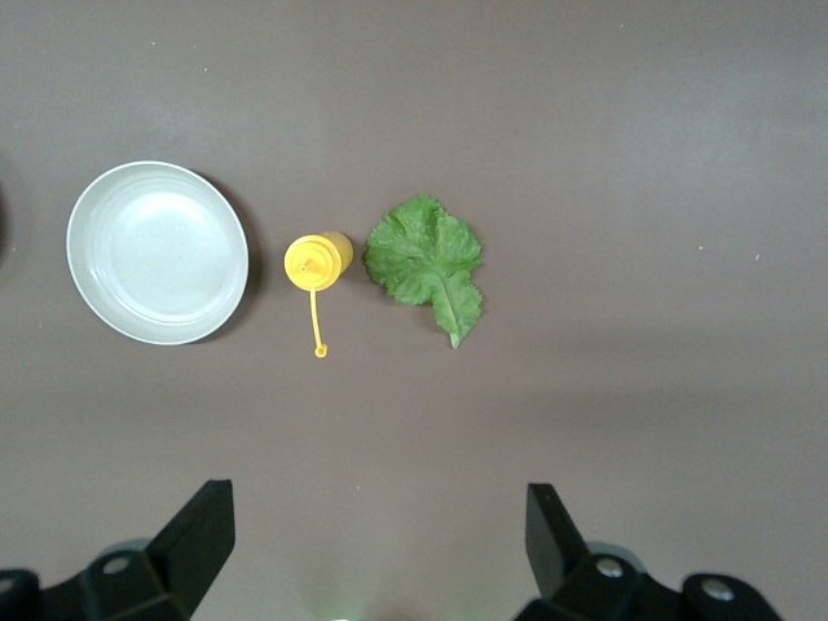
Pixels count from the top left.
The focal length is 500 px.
1. ok so the yellow squeeze bottle and the leaf at x=423, y=251, which one is further away from the camera in this shot
The leaf
2. The leaf at x=423, y=251: how wide?
~5.5 inches
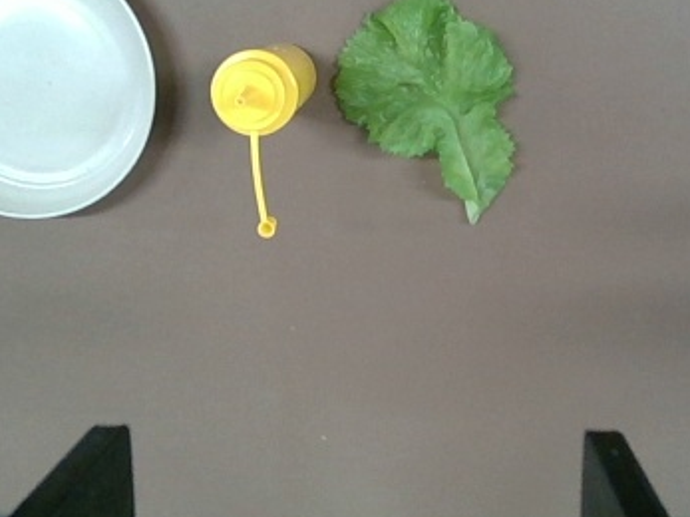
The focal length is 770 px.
3. ok so the leaf at x=424, y=74 and the yellow squeeze bottle, which one is further away from the camera in this shot
The leaf
